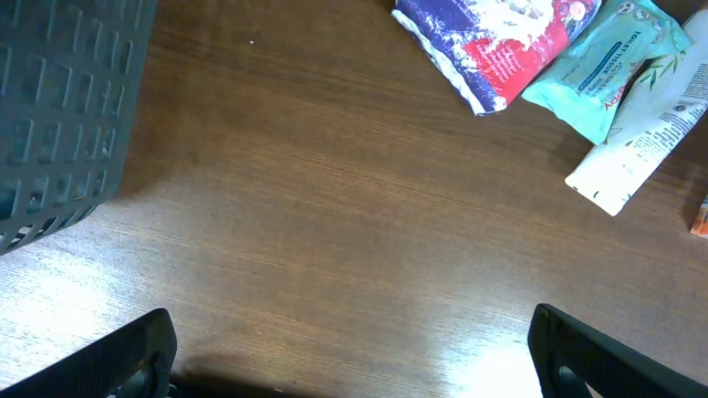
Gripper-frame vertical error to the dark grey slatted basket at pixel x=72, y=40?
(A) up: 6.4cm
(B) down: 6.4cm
(A)
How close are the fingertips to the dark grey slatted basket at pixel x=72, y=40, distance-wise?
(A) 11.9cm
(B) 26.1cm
(B)
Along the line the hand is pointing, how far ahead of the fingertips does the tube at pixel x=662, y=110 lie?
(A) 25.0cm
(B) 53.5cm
(A)
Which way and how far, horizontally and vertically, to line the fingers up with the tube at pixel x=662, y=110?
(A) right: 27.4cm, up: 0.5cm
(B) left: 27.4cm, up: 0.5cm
(A)
